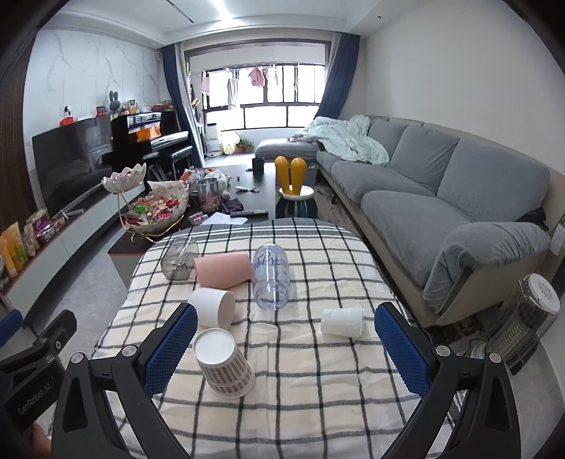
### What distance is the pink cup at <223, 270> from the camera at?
~393 mm

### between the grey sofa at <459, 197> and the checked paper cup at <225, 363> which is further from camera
The grey sofa

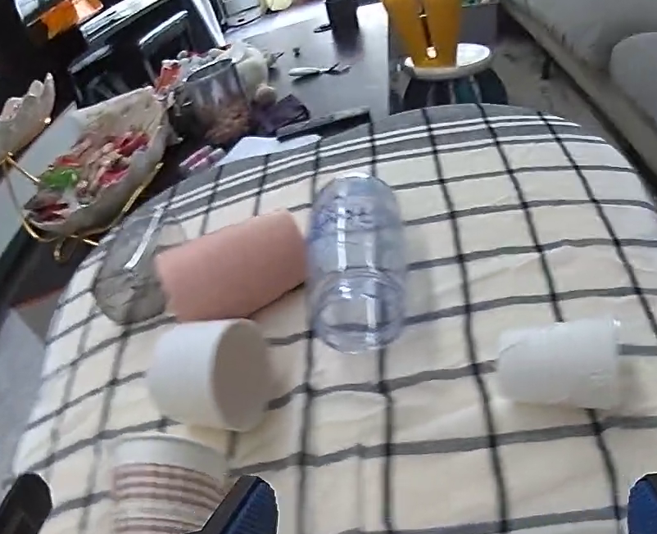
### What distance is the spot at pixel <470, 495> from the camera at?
~234 mm

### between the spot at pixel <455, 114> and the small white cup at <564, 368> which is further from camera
The spot at pixel <455, 114>

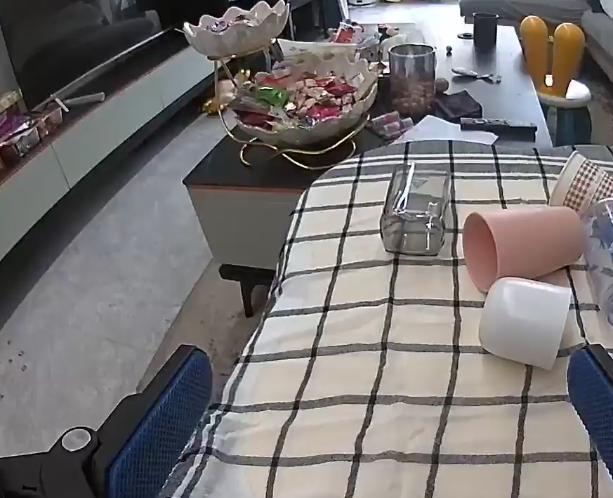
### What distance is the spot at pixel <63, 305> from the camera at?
~1241 mm

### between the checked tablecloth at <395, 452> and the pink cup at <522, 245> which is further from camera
The pink cup

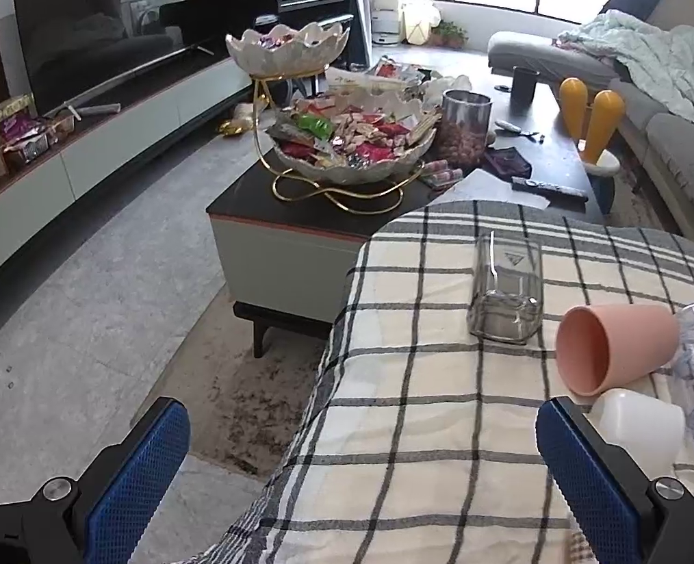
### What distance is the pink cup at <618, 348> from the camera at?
~268 mm

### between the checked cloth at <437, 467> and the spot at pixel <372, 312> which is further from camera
The spot at pixel <372, 312>

